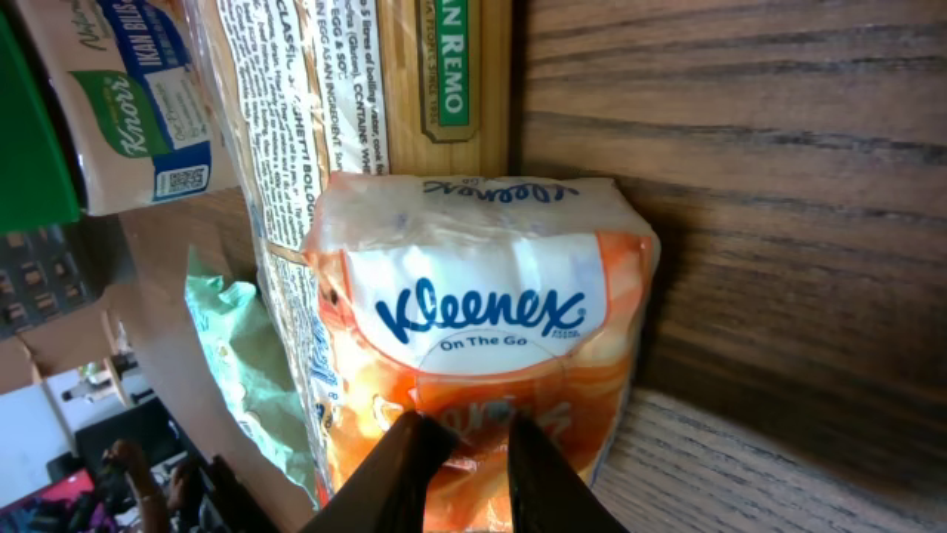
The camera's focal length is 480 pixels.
- Fingers up or down in cam image for the soft orange-and-white Kleenex tissue pack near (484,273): up
- depth at the soft orange-and-white Kleenex tissue pack: 73 mm
